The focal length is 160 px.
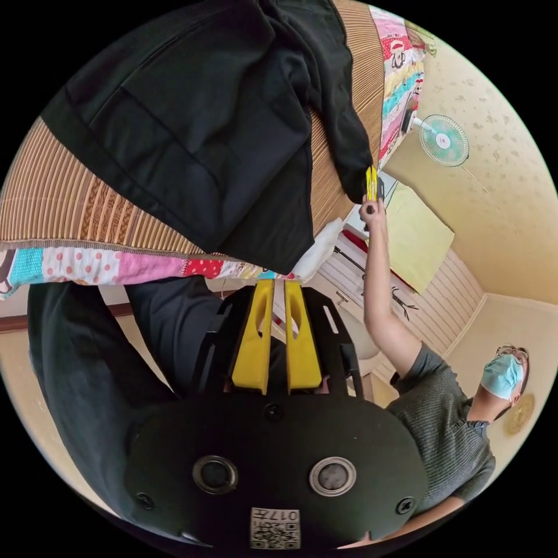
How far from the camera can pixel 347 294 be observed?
6.290 ft

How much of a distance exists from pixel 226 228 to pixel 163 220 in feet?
0.31

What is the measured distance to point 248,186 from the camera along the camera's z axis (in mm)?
222

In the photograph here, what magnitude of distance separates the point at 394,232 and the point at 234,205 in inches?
69.37

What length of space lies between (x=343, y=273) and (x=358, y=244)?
39.0cm

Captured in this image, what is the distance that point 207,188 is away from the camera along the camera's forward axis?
0.18 metres

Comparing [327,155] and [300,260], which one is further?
[300,260]

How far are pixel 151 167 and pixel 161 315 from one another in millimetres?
223

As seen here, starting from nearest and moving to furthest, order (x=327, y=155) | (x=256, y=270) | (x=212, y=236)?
(x=212, y=236) < (x=327, y=155) < (x=256, y=270)

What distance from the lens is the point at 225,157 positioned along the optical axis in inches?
6.72

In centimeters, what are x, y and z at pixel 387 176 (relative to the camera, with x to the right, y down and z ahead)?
(114.3, -114.8, 131.1)

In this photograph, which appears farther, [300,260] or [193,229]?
[300,260]

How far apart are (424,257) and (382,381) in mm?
1719

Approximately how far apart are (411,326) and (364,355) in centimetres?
69.8

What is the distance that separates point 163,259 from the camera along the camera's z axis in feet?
0.70

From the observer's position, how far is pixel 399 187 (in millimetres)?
1278

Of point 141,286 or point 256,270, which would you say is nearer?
point 141,286

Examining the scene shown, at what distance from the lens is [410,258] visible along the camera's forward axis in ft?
4.63

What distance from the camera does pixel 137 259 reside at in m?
0.17

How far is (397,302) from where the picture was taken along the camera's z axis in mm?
1648

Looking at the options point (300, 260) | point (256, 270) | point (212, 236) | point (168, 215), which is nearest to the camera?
point (168, 215)

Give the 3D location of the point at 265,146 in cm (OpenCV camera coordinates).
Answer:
(-2.3, -20.4, 19.3)

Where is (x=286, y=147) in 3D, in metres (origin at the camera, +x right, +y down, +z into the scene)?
(0.009, -0.221, 0.213)
